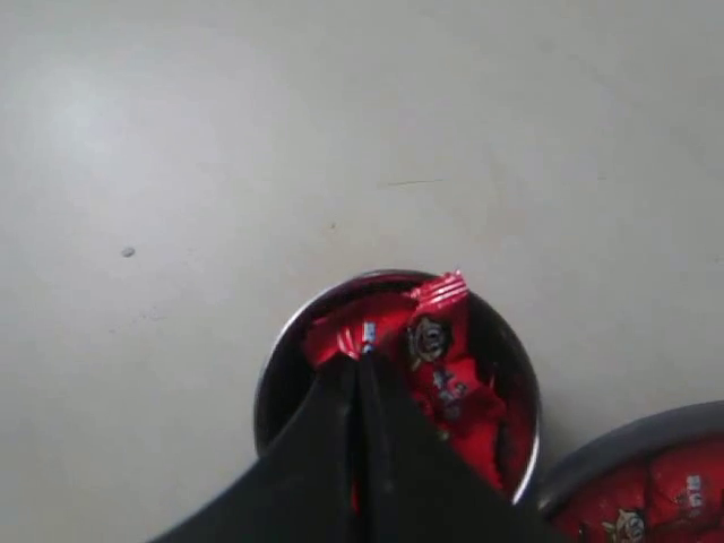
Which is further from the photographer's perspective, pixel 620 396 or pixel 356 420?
pixel 620 396

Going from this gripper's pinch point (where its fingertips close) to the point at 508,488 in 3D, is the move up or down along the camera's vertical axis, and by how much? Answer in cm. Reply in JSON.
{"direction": "down", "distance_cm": 2.2}

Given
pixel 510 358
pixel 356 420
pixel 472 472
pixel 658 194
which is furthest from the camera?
pixel 658 194

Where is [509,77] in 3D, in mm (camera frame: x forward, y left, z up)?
(237, -63, 72)

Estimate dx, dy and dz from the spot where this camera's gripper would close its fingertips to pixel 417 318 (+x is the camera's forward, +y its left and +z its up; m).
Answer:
(0.012, -0.014, 0.015)

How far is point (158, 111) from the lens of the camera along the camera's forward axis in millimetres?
233

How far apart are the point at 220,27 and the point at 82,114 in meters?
0.07

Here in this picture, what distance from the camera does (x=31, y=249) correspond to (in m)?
0.22

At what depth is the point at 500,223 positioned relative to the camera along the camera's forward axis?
0.725 feet

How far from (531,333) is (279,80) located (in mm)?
145

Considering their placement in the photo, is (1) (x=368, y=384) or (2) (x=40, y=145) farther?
(2) (x=40, y=145)

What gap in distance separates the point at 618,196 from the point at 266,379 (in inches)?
6.41

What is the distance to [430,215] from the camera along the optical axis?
0.727 feet

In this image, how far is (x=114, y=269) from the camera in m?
0.22

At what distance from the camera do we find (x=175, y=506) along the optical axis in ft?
0.64

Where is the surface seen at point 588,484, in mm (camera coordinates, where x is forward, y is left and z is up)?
(168, -68, -71)

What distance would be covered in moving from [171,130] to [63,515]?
0.15 m

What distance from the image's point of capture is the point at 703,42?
241 mm

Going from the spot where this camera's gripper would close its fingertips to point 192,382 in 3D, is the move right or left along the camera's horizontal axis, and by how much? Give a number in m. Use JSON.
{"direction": "left", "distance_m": 0.061}

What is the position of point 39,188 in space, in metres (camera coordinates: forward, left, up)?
(0.224, 0.128, 0.024)

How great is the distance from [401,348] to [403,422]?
42mm

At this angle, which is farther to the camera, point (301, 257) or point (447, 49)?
point (447, 49)

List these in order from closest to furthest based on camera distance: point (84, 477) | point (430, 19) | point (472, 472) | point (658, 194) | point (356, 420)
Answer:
1. point (472, 472)
2. point (356, 420)
3. point (84, 477)
4. point (658, 194)
5. point (430, 19)

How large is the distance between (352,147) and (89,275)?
0.373ft

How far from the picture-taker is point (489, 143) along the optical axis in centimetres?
23.0

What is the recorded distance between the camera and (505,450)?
0.13 meters

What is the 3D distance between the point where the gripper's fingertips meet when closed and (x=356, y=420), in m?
0.02
